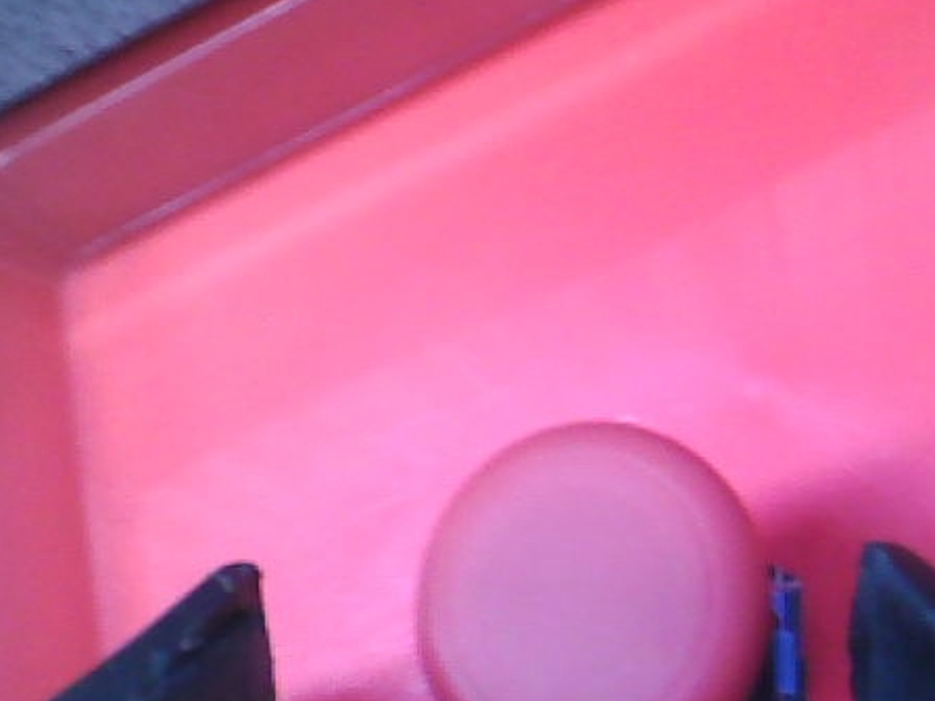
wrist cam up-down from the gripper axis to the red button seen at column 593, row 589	Up 1.0 centimetres
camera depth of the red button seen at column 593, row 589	10.8 centimetres
